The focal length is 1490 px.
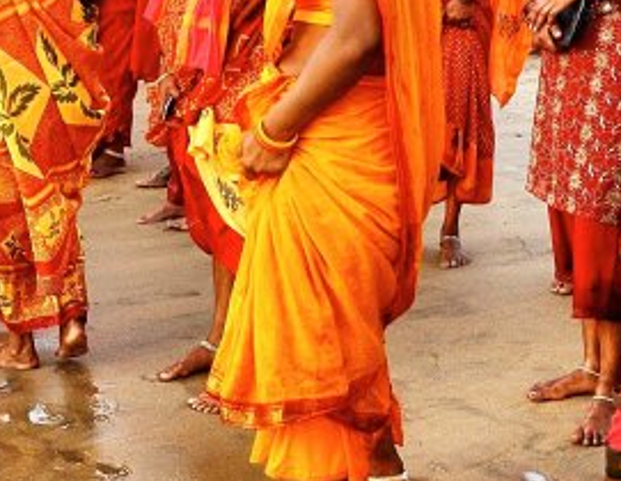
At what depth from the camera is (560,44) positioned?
410 cm

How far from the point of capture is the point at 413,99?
3.18 meters

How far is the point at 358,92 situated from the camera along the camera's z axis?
3.22 m

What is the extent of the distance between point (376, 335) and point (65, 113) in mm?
2007

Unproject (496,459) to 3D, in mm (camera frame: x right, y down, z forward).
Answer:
(497, 585, 4037)

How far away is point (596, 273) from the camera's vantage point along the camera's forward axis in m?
4.19

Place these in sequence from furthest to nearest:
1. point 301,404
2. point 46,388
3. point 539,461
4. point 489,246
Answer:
1. point 489,246
2. point 46,388
3. point 539,461
4. point 301,404

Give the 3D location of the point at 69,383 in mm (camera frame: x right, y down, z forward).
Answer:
(-772, 458, 4818)

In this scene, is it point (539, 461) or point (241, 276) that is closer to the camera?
point (241, 276)

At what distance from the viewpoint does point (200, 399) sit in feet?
15.0

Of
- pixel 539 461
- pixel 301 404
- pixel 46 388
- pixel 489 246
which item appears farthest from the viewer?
pixel 489 246

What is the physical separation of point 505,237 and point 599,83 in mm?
2341

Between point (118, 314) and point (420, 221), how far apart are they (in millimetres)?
2518

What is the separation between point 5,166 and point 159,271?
4.45ft

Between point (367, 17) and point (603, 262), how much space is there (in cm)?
138

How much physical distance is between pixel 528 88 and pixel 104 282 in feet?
16.1

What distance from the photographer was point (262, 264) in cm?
322

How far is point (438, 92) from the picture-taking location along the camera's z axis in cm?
324

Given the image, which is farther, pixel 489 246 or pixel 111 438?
pixel 489 246

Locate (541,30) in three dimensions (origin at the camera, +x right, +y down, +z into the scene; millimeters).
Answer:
(641, -581, 4119)

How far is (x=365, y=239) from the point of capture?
3211mm

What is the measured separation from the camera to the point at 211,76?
4.19m
